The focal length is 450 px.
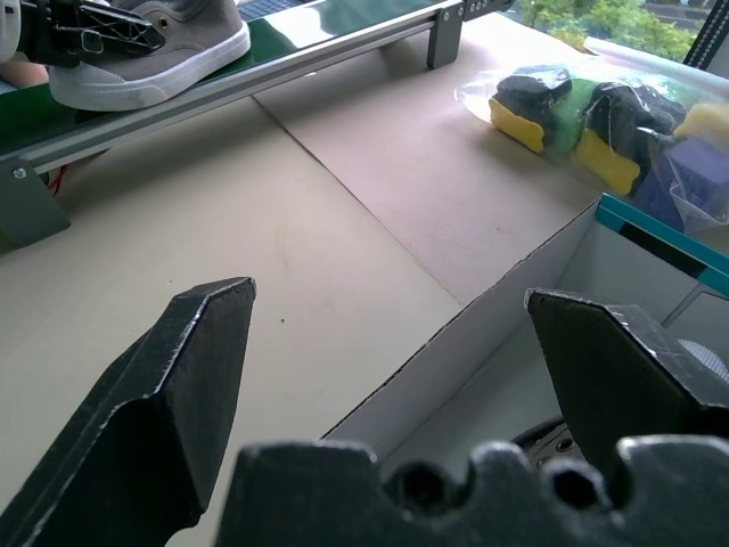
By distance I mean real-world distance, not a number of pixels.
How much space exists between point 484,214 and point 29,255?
0.347 meters

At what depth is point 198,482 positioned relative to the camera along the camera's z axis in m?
0.067

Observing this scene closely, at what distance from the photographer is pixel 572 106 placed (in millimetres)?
393

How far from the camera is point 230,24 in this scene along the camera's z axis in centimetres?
37.1

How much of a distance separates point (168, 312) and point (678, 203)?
38.0 cm

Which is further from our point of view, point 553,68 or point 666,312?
point 553,68

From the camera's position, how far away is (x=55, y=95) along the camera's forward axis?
1.038 feet

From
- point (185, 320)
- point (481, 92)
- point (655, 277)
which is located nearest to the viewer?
point (185, 320)

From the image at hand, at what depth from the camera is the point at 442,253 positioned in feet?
1.120

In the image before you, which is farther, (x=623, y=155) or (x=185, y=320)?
(x=623, y=155)

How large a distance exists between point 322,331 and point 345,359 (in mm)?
25

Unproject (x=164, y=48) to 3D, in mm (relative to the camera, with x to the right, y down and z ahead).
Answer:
(-150, -169, 340)

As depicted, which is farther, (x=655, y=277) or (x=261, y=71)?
(x=261, y=71)

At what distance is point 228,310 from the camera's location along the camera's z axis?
8.6 centimetres

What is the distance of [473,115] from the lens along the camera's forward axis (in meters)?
0.471

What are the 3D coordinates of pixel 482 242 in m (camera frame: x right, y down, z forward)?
(0.093, -0.022, 0.350)

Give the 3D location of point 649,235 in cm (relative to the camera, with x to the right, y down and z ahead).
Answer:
(15.1, -1.8, 23.6)

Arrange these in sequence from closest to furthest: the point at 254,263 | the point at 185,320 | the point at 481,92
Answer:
the point at 185,320, the point at 254,263, the point at 481,92

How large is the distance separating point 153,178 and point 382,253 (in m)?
0.216

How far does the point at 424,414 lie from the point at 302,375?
7.5 cm

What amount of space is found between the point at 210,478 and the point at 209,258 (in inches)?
10.89

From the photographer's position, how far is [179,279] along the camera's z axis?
315 mm

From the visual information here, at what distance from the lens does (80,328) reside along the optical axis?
283mm
